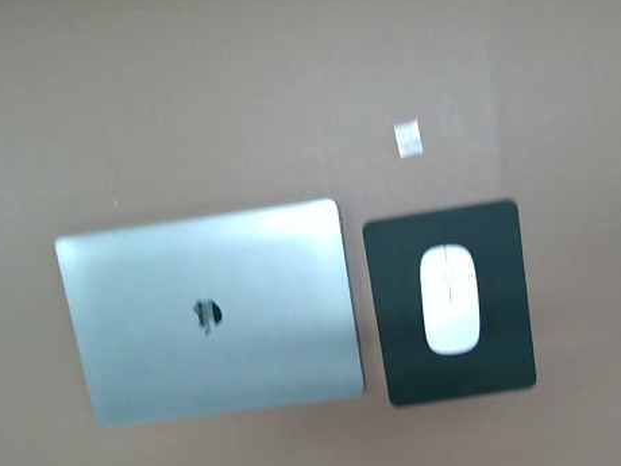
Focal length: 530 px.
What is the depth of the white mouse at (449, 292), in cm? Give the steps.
Actual size ≈ 11.7 cm
Edge pixels: (446, 244), (454, 353)
Apparent size = sqrt((454 - 446)^2 + (353 - 244)^2) = 109 px
Distance = focal length * actual size / apparent size = 530 * 11.7 / 109 = 56.9 cm
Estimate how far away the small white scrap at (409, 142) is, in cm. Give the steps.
Actual size ≈ 3.2 cm
Edge pixels: (405, 123), (412, 155)
Apparent size = sqrt((412 - 405)^2 + (155 - 123)^2) = 33 px
Distance = focal length * actual size / apparent size = 530 * 3.2 / 33 = 51.4 cm
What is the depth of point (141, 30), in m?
0.517
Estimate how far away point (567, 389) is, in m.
0.571
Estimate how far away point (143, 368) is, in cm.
56.6
